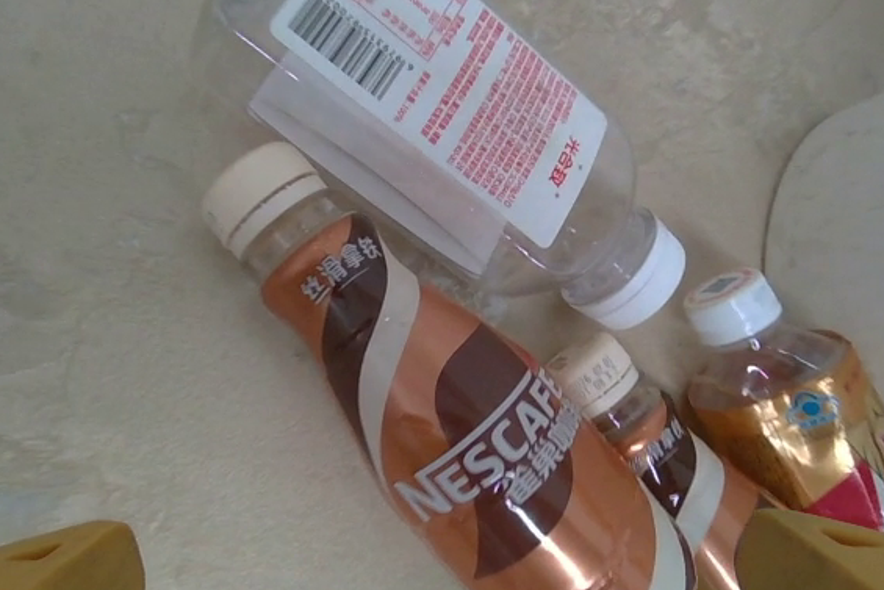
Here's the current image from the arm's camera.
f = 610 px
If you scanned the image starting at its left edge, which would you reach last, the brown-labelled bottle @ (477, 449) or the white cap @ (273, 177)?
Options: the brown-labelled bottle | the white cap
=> the brown-labelled bottle
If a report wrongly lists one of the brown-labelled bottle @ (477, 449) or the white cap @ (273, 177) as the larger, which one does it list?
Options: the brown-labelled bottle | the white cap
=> the white cap
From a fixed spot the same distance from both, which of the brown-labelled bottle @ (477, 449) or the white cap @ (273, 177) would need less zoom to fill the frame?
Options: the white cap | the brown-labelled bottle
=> the brown-labelled bottle
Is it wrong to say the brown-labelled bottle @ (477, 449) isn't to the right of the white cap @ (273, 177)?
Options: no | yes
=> yes
